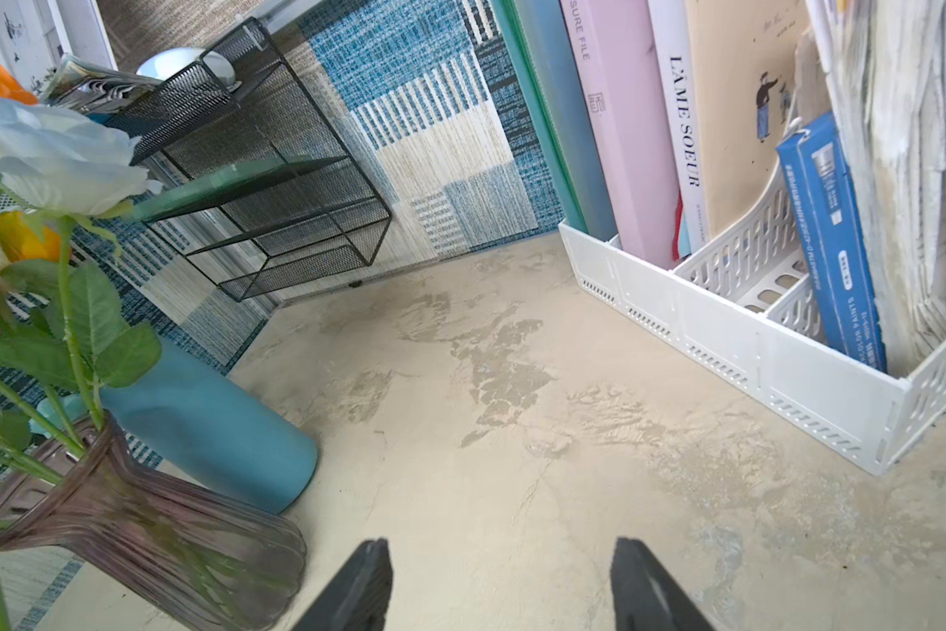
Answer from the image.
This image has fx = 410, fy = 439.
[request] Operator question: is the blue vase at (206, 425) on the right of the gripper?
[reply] no
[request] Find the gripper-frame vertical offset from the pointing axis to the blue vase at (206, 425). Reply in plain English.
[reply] For the arm to point straight at the blue vase at (206, 425), its up/down shift in the gripper frame is 16.9 centimeters down.
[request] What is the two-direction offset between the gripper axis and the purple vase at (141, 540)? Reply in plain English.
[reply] In the gripper frame, pointing the fingers straight at the purple vase at (141, 540) calls for a shift of 27.2 centimeters left and 18.2 centimeters down.
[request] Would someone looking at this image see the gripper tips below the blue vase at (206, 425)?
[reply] Yes.
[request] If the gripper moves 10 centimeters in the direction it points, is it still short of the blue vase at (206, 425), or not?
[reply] yes
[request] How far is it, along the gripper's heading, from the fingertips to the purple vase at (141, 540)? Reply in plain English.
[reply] Ignoring sideways offset, the purple vase at (141, 540) is ahead of the fingertips along the approach axis by 14.7 centimeters.
